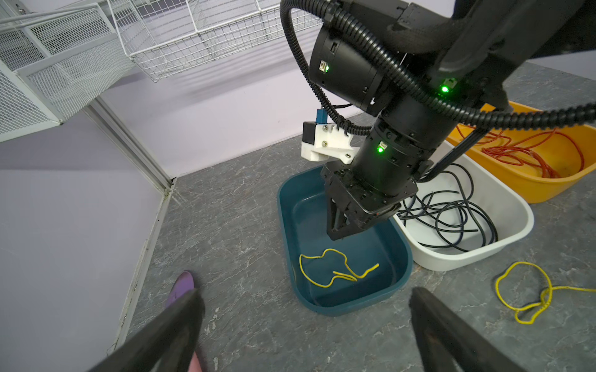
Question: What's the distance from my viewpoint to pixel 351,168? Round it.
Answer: 21 centimeters

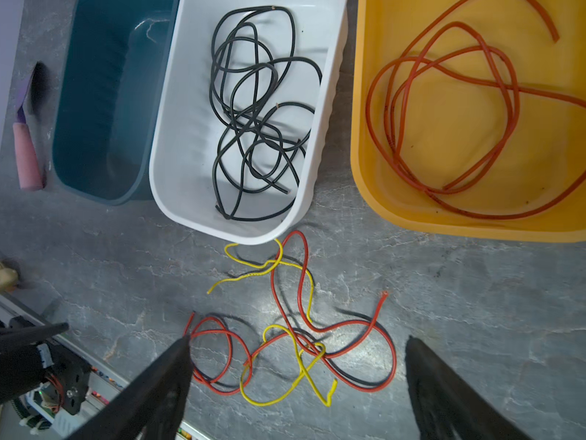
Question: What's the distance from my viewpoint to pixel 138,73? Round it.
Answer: 34 centimeters

